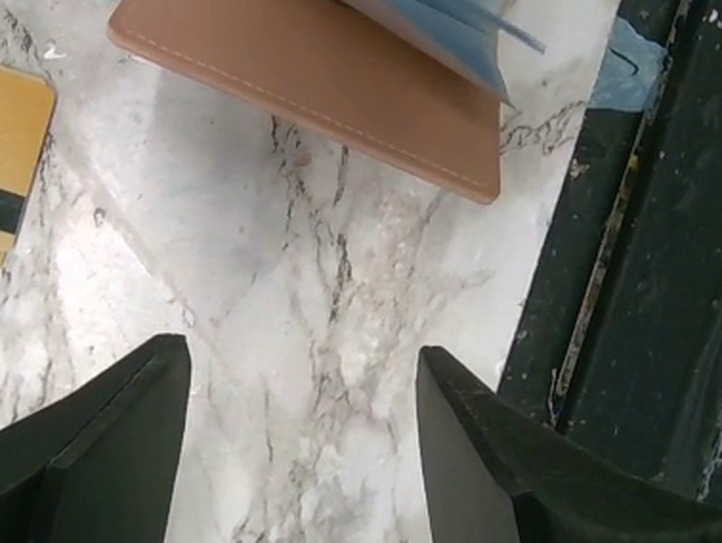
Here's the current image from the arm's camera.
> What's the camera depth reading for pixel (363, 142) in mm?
178
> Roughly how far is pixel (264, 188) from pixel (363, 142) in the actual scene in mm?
75
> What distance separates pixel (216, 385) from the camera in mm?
257
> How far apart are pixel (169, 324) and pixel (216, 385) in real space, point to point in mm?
27
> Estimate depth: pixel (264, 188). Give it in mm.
246
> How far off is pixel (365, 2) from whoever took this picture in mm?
197
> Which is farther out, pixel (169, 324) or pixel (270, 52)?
pixel (169, 324)
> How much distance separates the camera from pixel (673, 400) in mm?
292
